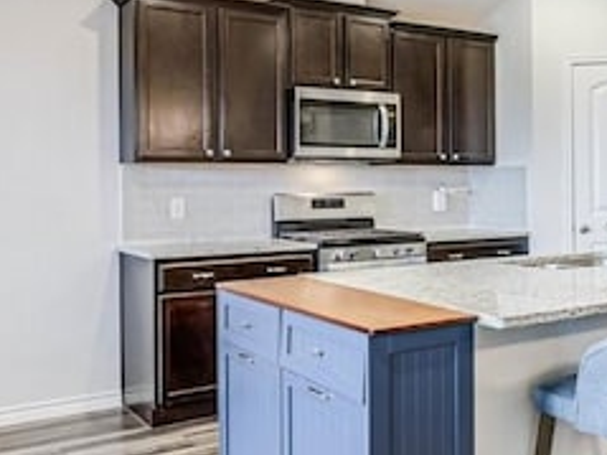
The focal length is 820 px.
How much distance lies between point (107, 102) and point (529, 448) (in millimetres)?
3218

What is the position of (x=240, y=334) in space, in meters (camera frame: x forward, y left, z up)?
(2.74, 0.20, -0.35)

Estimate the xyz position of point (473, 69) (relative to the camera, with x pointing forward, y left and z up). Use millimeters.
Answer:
(5703, -1224, 1124)

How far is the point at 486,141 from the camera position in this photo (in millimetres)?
5760

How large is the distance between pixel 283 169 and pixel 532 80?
1.79 meters

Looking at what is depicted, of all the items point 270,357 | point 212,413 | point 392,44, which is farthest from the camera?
point 392,44

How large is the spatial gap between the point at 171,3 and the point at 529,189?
2.66 m

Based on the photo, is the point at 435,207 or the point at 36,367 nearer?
the point at 36,367

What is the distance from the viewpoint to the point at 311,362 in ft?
7.50

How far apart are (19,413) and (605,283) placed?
332cm

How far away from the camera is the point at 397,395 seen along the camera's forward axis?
2.06m

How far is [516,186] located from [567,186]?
0.54m

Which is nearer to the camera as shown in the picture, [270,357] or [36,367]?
[270,357]

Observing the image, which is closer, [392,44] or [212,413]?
[212,413]

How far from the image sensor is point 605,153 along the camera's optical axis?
17.0 ft

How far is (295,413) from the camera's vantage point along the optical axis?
7.81ft

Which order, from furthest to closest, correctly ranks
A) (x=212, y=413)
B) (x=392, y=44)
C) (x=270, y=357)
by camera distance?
1. (x=392, y=44)
2. (x=212, y=413)
3. (x=270, y=357)

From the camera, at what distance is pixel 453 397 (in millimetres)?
2163

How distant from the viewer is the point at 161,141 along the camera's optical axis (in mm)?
4620

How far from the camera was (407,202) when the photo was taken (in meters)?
5.83

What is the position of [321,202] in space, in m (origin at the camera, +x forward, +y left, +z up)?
(5.39, -0.13, 0.17)

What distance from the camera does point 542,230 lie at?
5405 millimetres

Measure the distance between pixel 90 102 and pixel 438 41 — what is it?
2338 millimetres
